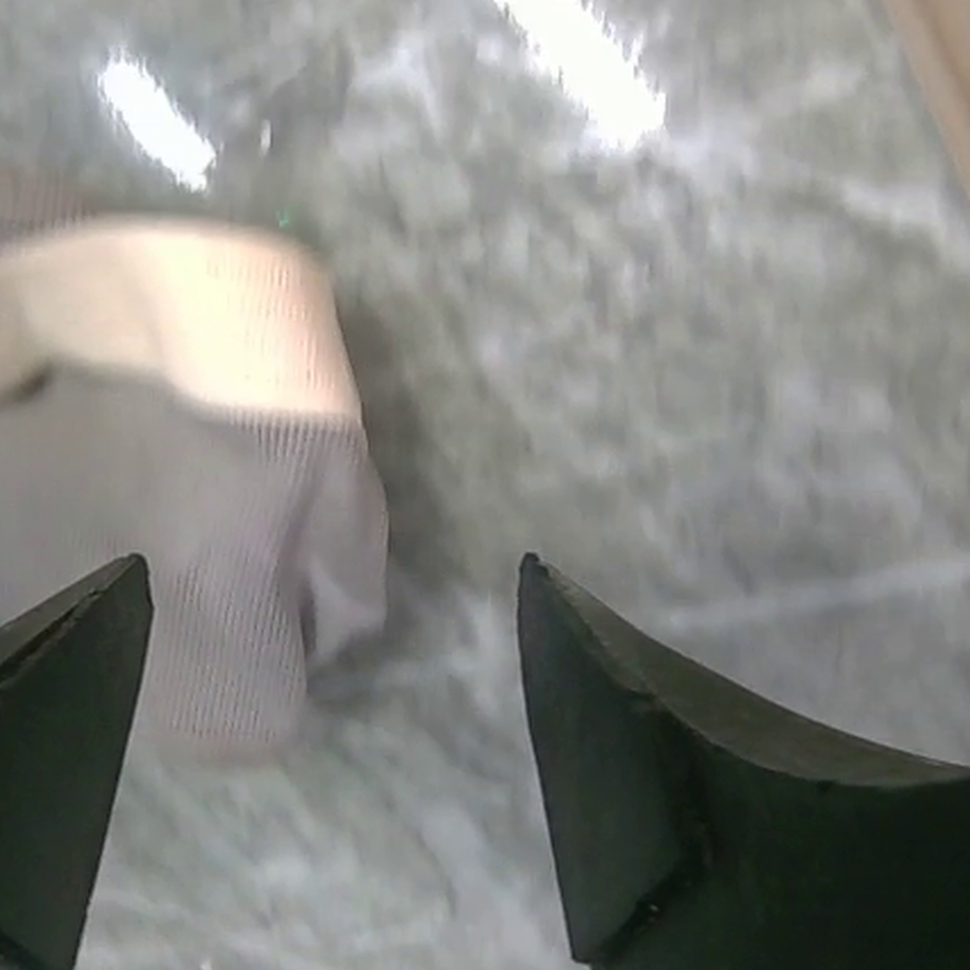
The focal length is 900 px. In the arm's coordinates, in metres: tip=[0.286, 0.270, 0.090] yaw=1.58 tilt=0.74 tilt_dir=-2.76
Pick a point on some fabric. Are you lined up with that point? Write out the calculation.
Fabric: pixel (42, 385)
Going straight down, the gripper lands at: (440, 487)
Offset right in the image ≈ -0.090 m
Offset up in the image ≈ 0.026 m
Image right, in the arm's axes = (cos(yaw), sin(yaw)) = (cos(1.58), sin(1.58)) = (-0.009, 1.000)
Image up, in the arm's axes = (-sin(yaw), cos(yaw)) = (-1.000, -0.009)
Move = offset right × image right + offset up × image up = -0.090 × (-0.009, 1.000) + 0.026 × (-1.000, -0.009) = (-0.025, -0.090) m
Target = tip + move = (0.286, 0.270) + (-0.025, -0.090) = (0.261, 0.180) m
Distance to move = √((-0.025)² + (-0.090)²) = 0.093 m
Lined up (within 0.02 m)? 0.093 ≥ 0.02, so no
